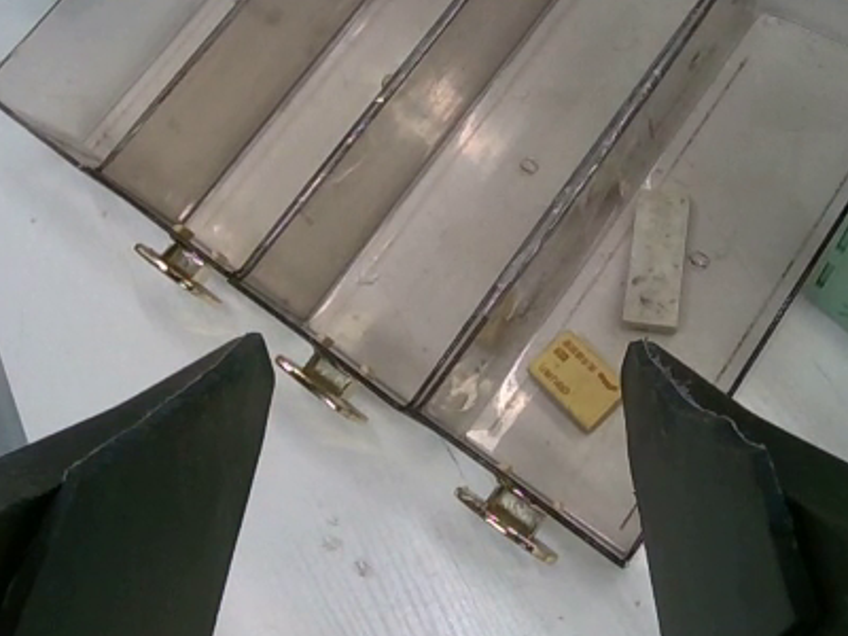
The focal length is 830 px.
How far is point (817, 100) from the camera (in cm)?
33.4
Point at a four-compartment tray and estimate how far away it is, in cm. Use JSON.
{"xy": [495, 92], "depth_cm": 36.5}
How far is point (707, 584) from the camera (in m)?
0.10
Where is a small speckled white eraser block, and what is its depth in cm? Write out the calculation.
Position in the image: (660, 208)
Opposite edges: (630, 255), (683, 261)
Apparent span = √((683 - 630)² + (261 - 255)²) = 53 px
Physical span ≈ 2.0 cm
Depth = focal length × physical span / apparent span = 830 × 2.0 / 53 = 31.3 cm
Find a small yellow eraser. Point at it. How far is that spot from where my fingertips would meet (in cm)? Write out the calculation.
Where the fingertips would meet: at (444, 361), depth ≈ 14.9 cm
Small yellow eraser: at (571, 372), depth ≈ 30.3 cm
Ahead = object depth - fingertip depth = 30.3 - 14.9 = 15.4 cm
Right of the fingertips ≈ 4.0 cm
Down from the fingertips ≈ 2.1 cm
Total distance = √(ahead² + right² + down²) = √(15.4² + 4.0² + 2.1²) = 16.0 cm
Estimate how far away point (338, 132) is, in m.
0.37
